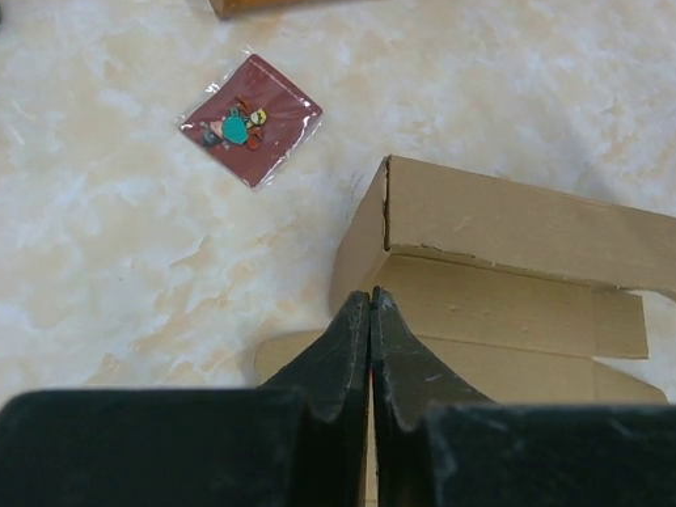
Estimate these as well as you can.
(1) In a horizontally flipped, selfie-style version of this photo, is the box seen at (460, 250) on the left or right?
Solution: left
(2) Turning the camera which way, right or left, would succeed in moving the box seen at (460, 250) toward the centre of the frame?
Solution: right
